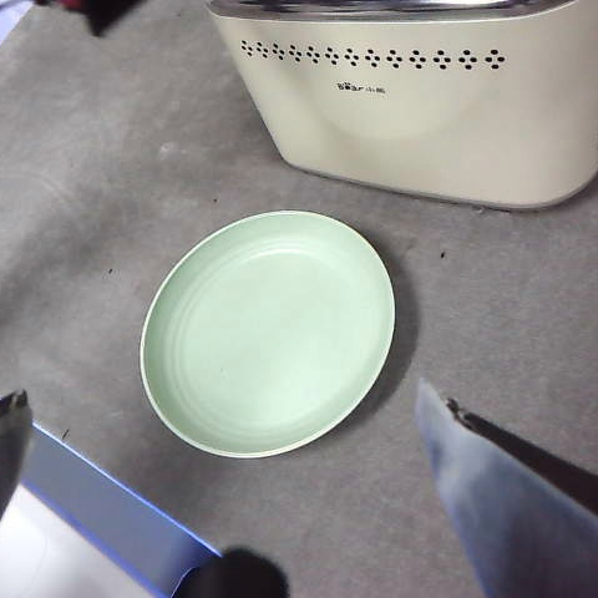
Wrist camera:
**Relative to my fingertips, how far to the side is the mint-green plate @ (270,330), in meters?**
0.032m right

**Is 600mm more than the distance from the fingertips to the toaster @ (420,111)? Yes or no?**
yes

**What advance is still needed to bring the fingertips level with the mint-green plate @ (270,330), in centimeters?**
27.5cm

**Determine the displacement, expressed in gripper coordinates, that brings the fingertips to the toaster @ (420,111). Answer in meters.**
0.115m right / 0.054m up / 0.242m forward

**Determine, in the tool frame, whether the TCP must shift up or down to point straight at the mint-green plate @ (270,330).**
down

